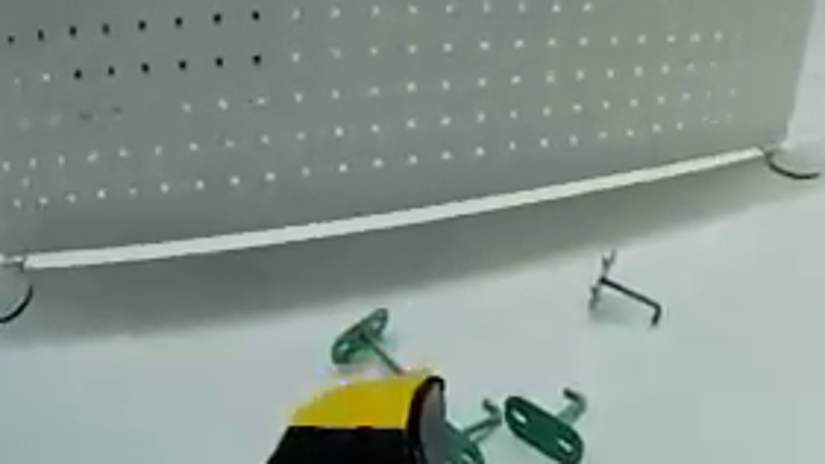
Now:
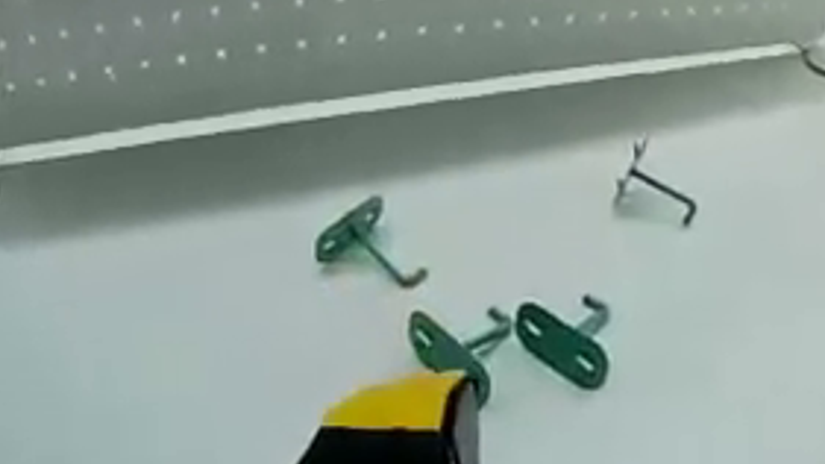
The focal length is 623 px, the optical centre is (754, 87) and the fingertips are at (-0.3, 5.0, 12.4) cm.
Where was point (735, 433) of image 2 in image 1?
out of view
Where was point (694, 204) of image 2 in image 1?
[659, 306]
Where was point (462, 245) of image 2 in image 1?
[455, 349]
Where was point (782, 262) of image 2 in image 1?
[743, 354]
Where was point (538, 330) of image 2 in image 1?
[524, 418]
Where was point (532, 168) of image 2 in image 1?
[513, 281]
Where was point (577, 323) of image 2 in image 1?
[557, 412]
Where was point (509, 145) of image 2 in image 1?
[491, 261]
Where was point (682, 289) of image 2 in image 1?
[657, 382]
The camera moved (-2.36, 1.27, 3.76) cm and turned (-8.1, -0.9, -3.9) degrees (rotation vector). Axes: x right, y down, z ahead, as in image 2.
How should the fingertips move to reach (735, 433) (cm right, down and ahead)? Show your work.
Same point in image 1: out of view, so can't triangulate
Estimated depth ≈ 21.6 cm
Right of the camera ≈ -0.7 cm
Down from the camera ≈ 13.4 cm
Offset = (right, down, depth) - fingertips = (-0.7, 13.4, 21.6) - (-0.3, 5.0, 12.4) = (-0.4, 8.4, 9.2) cm
Is that point where the fingertips would close? no
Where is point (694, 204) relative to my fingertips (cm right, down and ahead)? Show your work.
Same point in image 1: (659, 306)
Lens distortion: too large to triangulate
Estimated depth ≈ 32.2 cm
Right of the camera = (x - centre x) · depth / focal length = (694 - 754) · 32.2 / 623 = -3.1 cm
Down from the camera = (y - centre y) · depth / focal length = (204 - 87) · 32.2 / 623 = 6.0 cm
Offset = (right, down, depth) - fingertips = (-3.1, 6.0, 32.2) - (-0.3, 5.0, 12.4) = (-2.8, 1.0, 19.8) cm
Is that point where the fingertips would close? no
